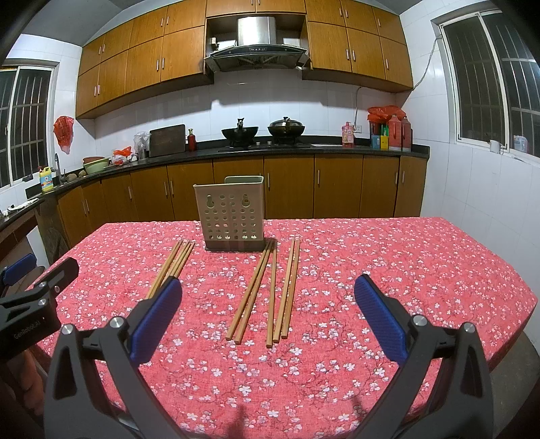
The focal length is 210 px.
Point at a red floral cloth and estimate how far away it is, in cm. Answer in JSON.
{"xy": [310, 386], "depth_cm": 16.1}
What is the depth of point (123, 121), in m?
1.738
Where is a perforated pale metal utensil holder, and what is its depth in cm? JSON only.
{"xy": [231, 211], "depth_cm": 39.5}
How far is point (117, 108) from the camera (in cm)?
165.8
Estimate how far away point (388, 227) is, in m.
0.514
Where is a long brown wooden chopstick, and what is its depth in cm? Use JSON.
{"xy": [237, 317], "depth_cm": 25.8}
